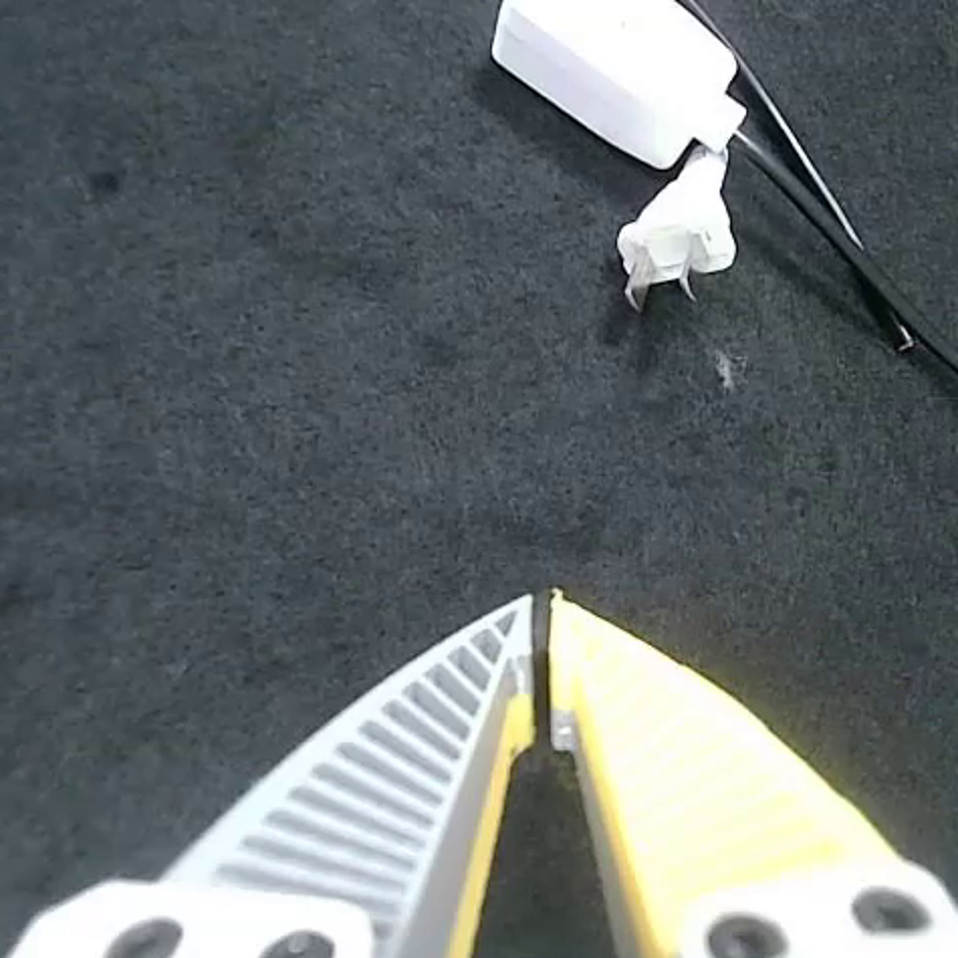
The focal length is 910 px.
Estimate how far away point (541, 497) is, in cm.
17.8
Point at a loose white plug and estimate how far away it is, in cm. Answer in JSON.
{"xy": [676, 241], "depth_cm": 19.2}
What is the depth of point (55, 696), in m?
0.140
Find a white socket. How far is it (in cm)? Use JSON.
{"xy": [614, 79], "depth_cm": 19.7}
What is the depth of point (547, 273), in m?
0.195
